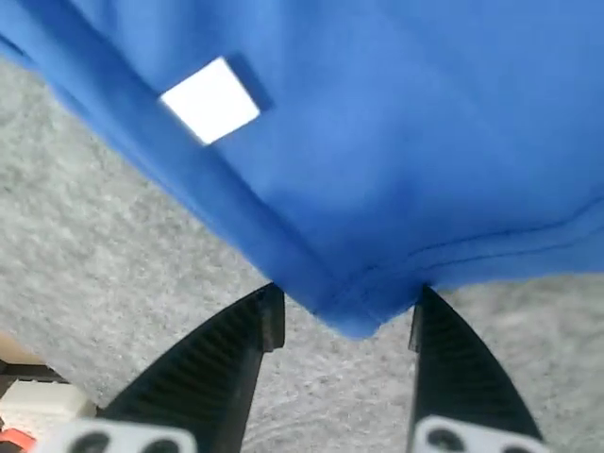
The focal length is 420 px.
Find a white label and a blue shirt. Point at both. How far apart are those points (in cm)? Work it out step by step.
White label: at (209, 101), depth: about 10.4 cm
Blue shirt: at (377, 141), depth: about 10.2 cm
Difference across the image: about 4.2 cm
Depth difference = 10.4 - 10.2 = 0.2 cm
Total distance = sqrt(difference across the image^2 + depth difference^2) = sqrt(4.2^2 + 0.2^2) = 4.2 cm
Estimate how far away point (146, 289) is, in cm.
15.3
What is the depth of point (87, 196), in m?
0.132
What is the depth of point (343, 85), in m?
0.096
